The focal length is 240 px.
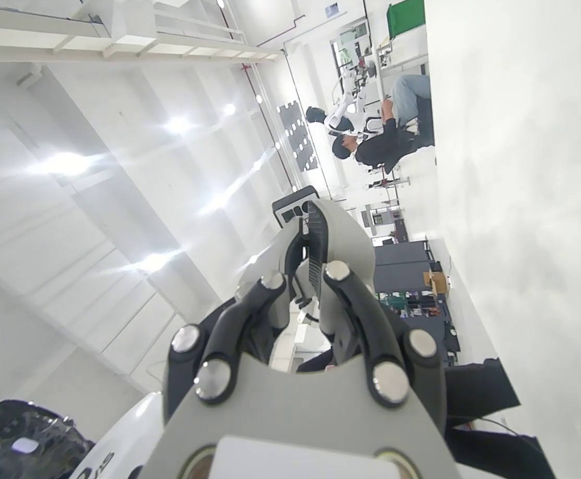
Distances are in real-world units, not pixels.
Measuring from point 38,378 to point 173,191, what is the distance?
138.07 inches

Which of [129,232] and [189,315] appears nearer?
[129,232]

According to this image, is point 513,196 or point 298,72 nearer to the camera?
point 513,196

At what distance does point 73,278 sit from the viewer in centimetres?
416.2

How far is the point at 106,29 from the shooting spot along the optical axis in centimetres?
401.7

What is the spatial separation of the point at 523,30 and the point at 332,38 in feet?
24.097

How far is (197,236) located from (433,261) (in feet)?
16.965

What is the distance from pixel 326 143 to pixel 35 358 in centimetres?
708.4

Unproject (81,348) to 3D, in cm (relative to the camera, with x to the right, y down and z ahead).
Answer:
(-350.3, 177.6, 438.6)

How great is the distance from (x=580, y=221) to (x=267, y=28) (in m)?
8.006

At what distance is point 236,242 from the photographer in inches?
258.38

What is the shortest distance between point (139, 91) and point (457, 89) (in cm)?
620.0

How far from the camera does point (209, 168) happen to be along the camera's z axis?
573.7 cm

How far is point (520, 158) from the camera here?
15.7cm

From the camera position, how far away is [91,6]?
3.814 metres

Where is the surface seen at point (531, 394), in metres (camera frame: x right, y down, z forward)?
(0.229, 0.145, 0.225)

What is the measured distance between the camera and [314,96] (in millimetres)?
6218

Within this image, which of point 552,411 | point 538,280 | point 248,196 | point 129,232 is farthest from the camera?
point 248,196

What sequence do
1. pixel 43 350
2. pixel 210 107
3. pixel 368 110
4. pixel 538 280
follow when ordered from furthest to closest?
pixel 210 107 > pixel 43 350 > pixel 368 110 > pixel 538 280

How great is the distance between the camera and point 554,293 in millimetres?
155

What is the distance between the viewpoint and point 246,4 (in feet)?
18.174

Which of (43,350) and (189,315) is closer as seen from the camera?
(43,350)

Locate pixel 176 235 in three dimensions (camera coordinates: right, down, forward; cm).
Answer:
(-245.9, -14.3, 522.8)
